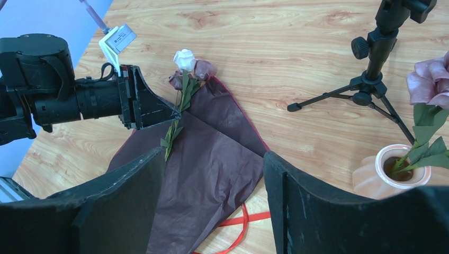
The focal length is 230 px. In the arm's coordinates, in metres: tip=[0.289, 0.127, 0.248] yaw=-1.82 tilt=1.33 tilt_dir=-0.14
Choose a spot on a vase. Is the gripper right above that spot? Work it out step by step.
Vase: pixel (375, 186)
Going straight down, the gripper lands at: (277, 196)
Error right in the image ≈ 0.112 m
Error up in the image ≈ -0.008 m (as if seen from straight overhead; perspective puts the point's pixel above the landing spot)
Image right, in the arm's axes = (cos(yaw), sin(yaw)) = (cos(-1.82), sin(-1.82)) = (-0.247, -0.969)
Image up, in the arm's axes = (-sin(yaw), cos(yaw)) = (0.969, -0.247)
Move = error right × image right + error up × image up = 0.112 × (-0.247, -0.969) + (-0.008) × (0.969, -0.247) = (-0.035, -0.107) m
Goal = tip + move = (0.289, 0.127) + (-0.035, -0.107) = (0.254, 0.020) m
Length of the move = √((-0.035)² + (-0.107)²) = 0.113 m
Lined up (within 0.02 m)? 0.113 ≥ 0.02, so no
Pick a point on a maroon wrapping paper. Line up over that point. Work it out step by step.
Maroon wrapping paper: pixel (214, 163)
Going straight down, the gripper lands at: (277, 196)
Error right in the image ≈ -0.091 m
Error up in the image ≈ 0.051 m
Image right, in the arm's axes = (cos(yaw), sin(yaw)) = (cos(-1.82), sin(-1.82)) = (-0.247, -0.969)
Image up, in the arm's axes = (-sin(yaw), cos(yaw)) = (0.969, -0.247)
Move = error right × image right + error up × image up = -0.091 × (-0.247, -0.969) + 0.051 × (0.969, -0.247) = (0.072, 0.076) m
Goal = tip + move = (0.289, 0.127) + (0.072, 0.076) = (0.361, 0.203) m
Length of the move = √(0.072² + 0.076²) = 0.105 m
Already lined up (within 0.02 m)? 0.105 ≥ 0.02, so no
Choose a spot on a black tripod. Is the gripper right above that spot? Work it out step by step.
Black tripod: pixel (375, 47)
Going straight down, the gripper lands at: (277, 196)
Error right in the image ≈ 0.133 m
Error up in the image ≈ 0.115 m
Image right, in the arm's axes = (cos(yaw), sin(yaw)) = (cos(-1.82), sin(-1.82)) = (-0.247, -0.969)
Image up, in the arm's axes = (-sin(yaw), cos(yaw)) = (0.969, -0.247)
Move = error right × image right + error up × image up = 0.133 × (-0.247, -0.969) + 0.115 × (0.969, -0.247) = (0.079, -0.157) m
Goal = tip + move = (0.289, 0.127) + (0.079, -0.157) = (0.368, -0.030) m
Length of the move = √(0.079² + (-0.157)²) = 0.176 m
Lined up (within 0.02 m)? 0.176 ≥ 0.02, so no
